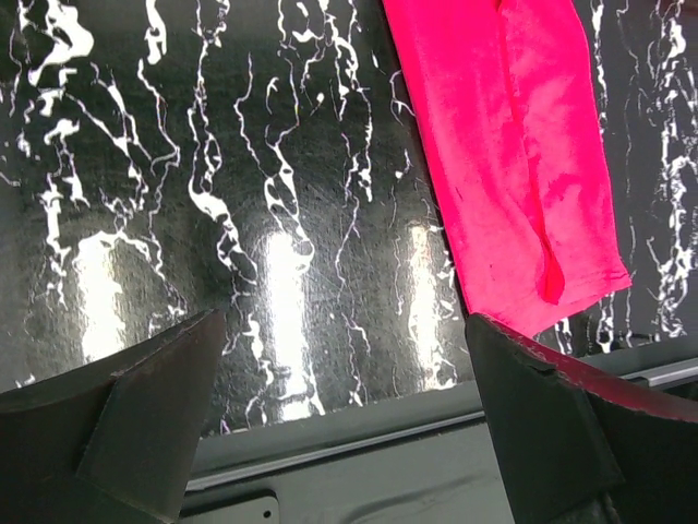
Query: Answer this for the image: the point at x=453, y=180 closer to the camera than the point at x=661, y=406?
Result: nope
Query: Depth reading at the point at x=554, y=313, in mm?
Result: ~429 mm
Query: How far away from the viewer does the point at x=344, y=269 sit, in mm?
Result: ~353 mm
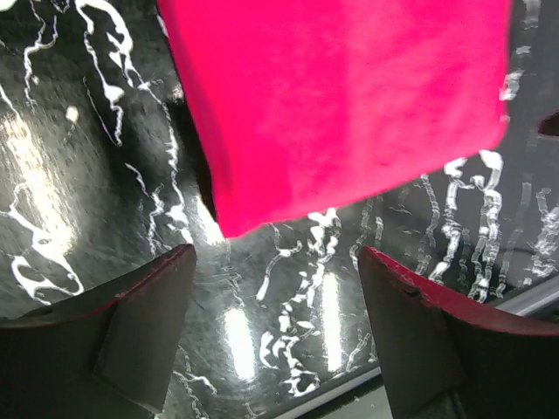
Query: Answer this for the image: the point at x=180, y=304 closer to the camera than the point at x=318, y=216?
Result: yep
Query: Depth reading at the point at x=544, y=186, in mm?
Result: ~341 mm
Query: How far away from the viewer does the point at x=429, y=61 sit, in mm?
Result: ~207 mm
